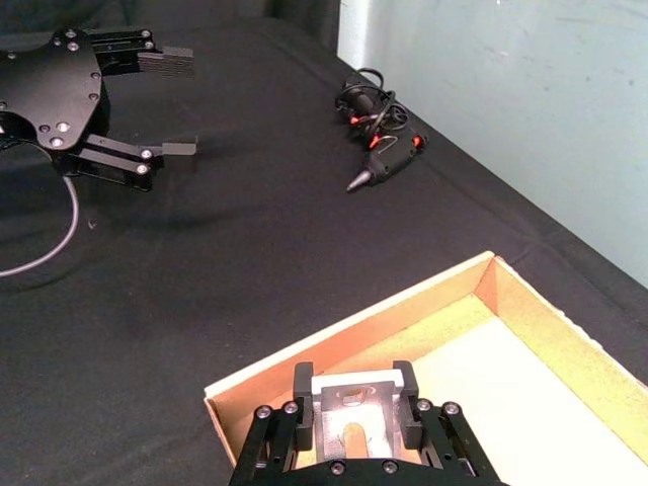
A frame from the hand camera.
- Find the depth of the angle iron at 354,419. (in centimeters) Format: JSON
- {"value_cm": 15.3}
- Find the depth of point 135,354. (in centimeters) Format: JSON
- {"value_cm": 23.7}
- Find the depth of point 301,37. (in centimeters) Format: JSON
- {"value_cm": 61.2}
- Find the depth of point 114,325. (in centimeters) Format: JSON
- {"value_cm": 24.9}
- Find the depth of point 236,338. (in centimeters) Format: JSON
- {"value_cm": 25.2}
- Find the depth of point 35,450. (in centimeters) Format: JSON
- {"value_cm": 19.8}
